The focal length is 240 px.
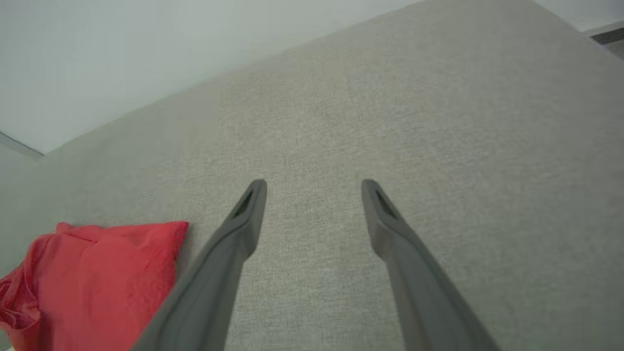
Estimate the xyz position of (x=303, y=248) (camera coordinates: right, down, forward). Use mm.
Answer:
(-6, 62, 194)

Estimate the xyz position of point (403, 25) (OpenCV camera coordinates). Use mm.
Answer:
(129, -204, 324)

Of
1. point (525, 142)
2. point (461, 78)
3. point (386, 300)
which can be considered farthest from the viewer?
point (461, 78)

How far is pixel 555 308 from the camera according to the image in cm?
12.9

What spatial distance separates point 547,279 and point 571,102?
0.152 metres

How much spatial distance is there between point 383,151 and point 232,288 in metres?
0.181

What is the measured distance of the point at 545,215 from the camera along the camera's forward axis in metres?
0.154

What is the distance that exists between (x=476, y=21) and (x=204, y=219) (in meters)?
0.390

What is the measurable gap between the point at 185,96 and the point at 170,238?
30.4 centimetres

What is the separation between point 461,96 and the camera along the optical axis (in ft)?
0.733

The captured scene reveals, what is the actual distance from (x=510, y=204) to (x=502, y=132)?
0.065m

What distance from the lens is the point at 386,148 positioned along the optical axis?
0.217 metres

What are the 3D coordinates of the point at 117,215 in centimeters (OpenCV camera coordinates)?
(-24.0, 5.4, 28.9)

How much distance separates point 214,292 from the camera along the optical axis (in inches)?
2.37

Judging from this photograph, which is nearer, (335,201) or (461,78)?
(335,201)

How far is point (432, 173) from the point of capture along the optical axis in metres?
0.192

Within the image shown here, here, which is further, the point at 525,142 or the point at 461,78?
the point at 461,78

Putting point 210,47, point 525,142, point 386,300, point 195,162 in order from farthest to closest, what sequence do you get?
point 210,47
point 195,162
point 525,142
point 386,300

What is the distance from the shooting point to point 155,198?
28.0 cm

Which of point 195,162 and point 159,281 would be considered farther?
point 195,162

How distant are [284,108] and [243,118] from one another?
59mm

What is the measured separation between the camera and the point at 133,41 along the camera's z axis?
1.795ft

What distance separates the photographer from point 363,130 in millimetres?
235
